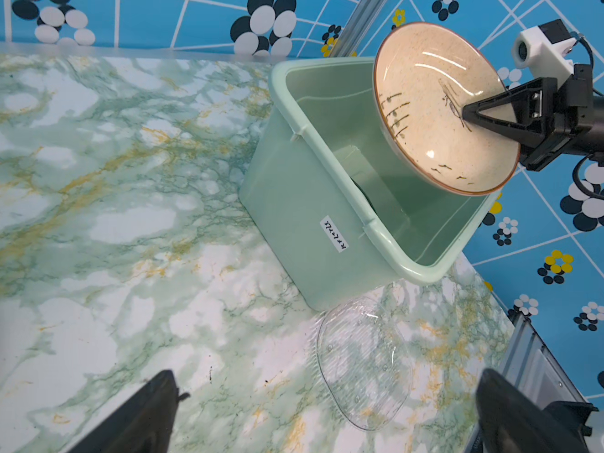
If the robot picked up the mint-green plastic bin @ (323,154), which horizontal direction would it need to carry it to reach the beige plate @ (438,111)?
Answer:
Right.
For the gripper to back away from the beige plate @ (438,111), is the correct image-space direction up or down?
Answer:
Down.
